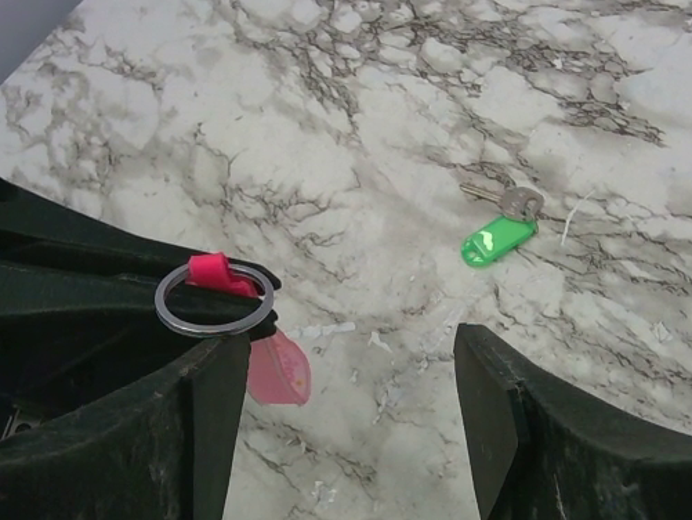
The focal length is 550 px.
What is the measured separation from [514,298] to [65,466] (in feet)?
0.93

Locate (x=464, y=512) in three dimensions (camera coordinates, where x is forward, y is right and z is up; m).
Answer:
(0.280, 0.063, -0.133)

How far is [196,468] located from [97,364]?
8.4 cm

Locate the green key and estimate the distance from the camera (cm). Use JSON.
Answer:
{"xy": [497, 242], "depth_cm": 32.4}

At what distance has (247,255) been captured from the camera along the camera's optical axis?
15.19 inches

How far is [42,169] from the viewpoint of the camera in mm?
492

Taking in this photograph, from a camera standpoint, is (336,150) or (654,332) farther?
(336,150)

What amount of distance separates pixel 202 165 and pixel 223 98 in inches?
2.44

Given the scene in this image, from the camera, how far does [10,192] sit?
0.15 m

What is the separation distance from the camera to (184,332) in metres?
0.15

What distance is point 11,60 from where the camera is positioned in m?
0.59

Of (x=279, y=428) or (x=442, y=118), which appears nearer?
(x=279, y=428)

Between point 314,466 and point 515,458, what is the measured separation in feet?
0.81

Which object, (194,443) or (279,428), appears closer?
(194,443)

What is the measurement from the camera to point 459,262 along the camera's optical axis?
0.33 metres

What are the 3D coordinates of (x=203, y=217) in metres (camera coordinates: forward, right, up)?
(0.411, -0.105, 0.031)

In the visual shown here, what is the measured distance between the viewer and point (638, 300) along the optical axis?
29.0 centimetres

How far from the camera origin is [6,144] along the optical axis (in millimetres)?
521
